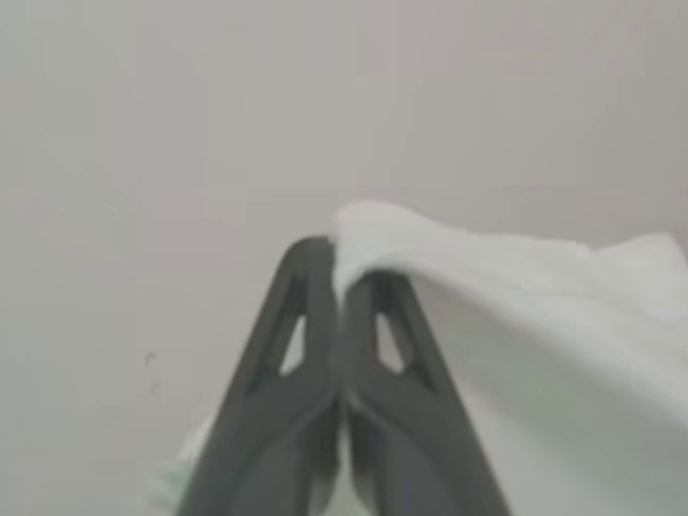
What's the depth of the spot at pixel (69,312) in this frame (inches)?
Estimated at 16.7in.
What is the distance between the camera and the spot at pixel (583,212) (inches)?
About 17.1in from the camera.
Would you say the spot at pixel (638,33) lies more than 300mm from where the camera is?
yep
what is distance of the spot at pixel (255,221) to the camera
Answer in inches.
That's 16.5in.
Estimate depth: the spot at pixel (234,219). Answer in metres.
Approximately 0.417m.
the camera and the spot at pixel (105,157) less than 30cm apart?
nope
